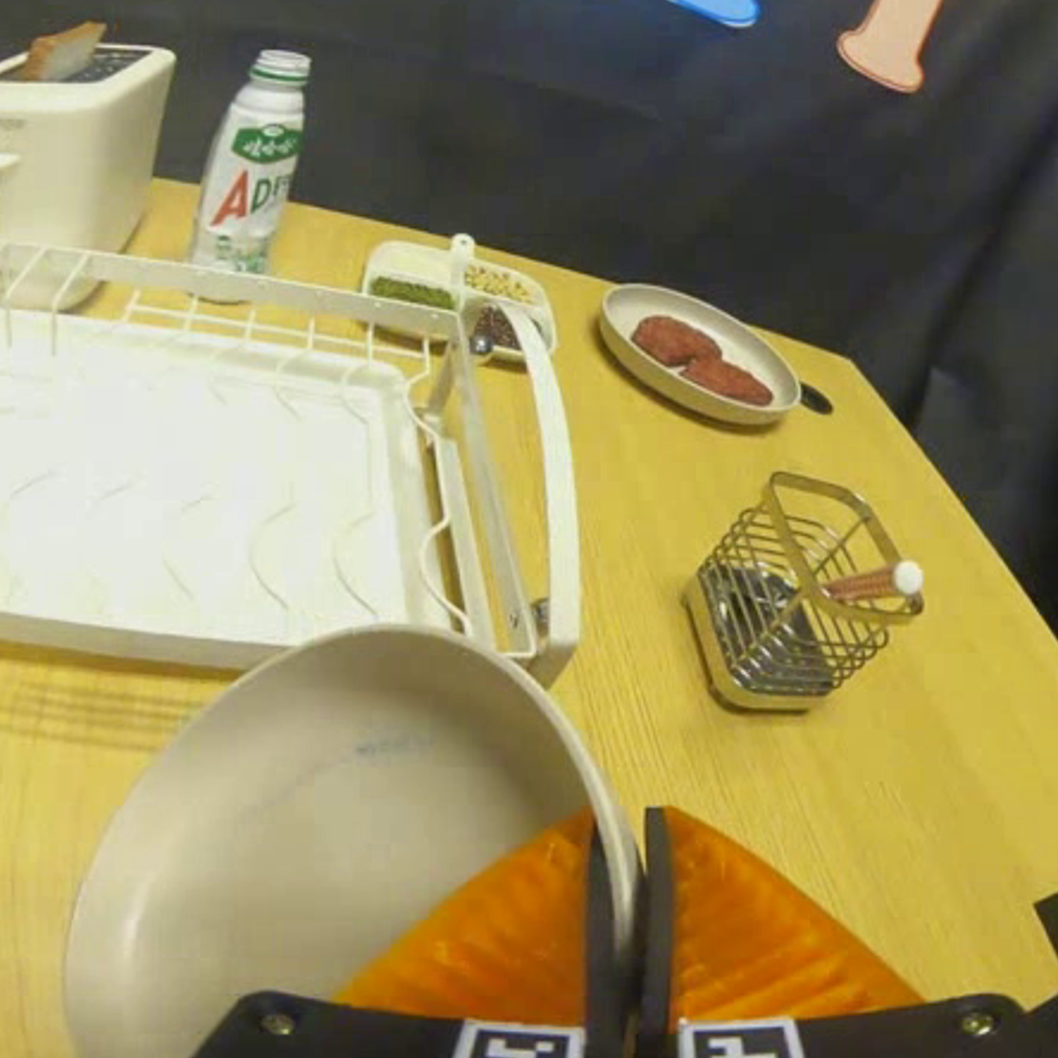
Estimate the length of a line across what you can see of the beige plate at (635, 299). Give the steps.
Physical size ≈ 20.6 cm
Opposite edges: (601, 308), (793, 404)
Size in the image = √((793 - 601)² + (404 - 308)²) = 215 px
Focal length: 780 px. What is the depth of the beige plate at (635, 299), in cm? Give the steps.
Distance from the camera = focal length · physical size / size in the image = 780 · 20.6 / 215 = 74.7 cm
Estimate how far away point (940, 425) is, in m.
1.169
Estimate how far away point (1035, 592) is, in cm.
107.8
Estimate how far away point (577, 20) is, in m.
0.664
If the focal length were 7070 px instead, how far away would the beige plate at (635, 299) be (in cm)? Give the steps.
Distance from the camera = focal length · physical size / size in the image = 7070 · 20.6 / 215 = 677.4 cm
